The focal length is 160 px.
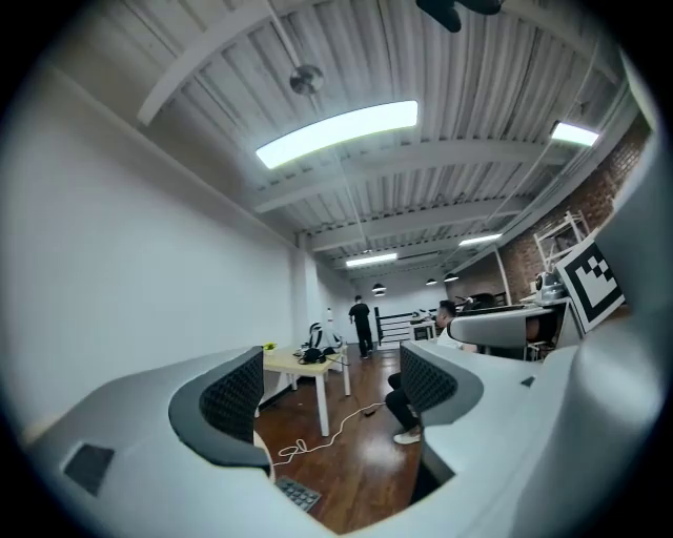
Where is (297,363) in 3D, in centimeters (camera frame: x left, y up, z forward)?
(39.5, -103.2, 151.1)

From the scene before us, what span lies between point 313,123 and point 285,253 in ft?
7.490

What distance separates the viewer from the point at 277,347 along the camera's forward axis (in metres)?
2.169

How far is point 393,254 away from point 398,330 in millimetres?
2841

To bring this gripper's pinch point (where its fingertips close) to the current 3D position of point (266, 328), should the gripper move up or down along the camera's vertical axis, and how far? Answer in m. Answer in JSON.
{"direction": "down", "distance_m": 0.830}

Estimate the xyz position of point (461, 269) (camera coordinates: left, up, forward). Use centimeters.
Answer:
(-436.0, -12.2, 462.9)

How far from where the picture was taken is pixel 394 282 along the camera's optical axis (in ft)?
17.395

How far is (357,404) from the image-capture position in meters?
1.682

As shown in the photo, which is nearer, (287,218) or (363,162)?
(363,162)

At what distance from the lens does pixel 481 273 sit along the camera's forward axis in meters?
4.046

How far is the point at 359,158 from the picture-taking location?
163.9 cm

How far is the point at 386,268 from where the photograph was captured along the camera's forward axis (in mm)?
5223

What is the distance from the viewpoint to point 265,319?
6.816 ft

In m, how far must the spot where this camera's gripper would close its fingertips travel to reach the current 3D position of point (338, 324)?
5.129

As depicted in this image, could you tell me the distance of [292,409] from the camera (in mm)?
1605

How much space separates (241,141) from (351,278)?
17.322 ft

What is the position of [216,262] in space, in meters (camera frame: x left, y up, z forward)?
(1.273, 0.041, 1.487)

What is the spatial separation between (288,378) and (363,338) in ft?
7.482

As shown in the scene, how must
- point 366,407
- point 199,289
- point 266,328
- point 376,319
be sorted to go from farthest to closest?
point 376,319 > point 266,328 > point 366,407 > point 199,289

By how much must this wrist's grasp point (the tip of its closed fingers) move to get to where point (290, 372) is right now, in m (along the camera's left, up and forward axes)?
(0.435, -0.996, 1.254)

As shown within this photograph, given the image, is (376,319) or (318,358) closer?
(318,358)

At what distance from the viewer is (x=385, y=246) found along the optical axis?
14.154 feet

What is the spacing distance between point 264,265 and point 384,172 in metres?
2.027

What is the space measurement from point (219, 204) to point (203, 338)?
1.486 meters

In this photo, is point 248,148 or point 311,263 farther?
point 311,263

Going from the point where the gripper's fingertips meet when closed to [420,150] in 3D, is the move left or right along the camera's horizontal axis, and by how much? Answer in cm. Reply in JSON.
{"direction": "right", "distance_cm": 97.2}

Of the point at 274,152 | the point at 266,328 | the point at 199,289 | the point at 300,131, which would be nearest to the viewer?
the point at 300,131
